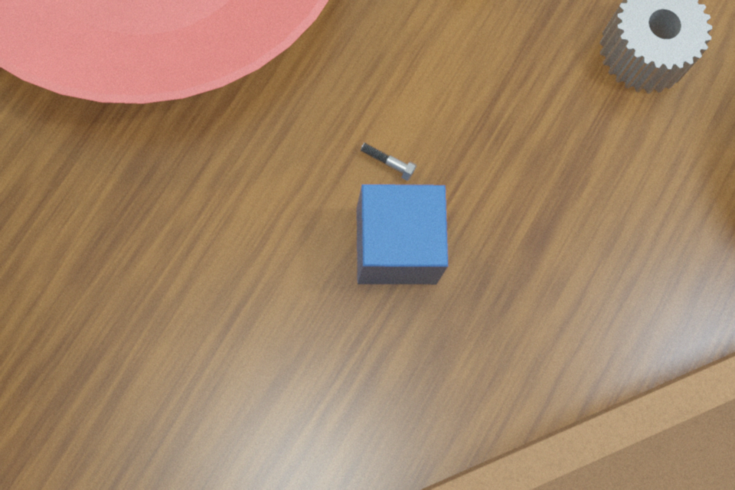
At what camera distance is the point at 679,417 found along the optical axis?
0.302 m

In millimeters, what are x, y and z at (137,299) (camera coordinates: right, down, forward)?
(-80, 19, 374)

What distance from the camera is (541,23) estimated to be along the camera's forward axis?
41.3 cm

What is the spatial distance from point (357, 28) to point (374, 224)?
0.294 ft

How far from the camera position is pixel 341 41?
405 millimetres

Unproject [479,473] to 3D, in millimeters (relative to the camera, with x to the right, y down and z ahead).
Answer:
(31, 62, 294)

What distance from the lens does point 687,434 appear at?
1.227 feet

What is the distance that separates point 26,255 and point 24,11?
0.089 m

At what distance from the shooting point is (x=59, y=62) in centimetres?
37.6

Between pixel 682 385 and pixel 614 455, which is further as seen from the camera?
pixel 614 455

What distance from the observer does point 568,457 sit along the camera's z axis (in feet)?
0.973

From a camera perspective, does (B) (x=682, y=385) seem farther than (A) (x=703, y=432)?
No

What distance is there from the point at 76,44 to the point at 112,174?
0.049 m

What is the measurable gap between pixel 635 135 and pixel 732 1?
0.233 feet

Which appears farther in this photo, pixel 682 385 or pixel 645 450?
pixel 645 450

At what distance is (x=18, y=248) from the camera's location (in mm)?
376

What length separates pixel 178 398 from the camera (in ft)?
1.203
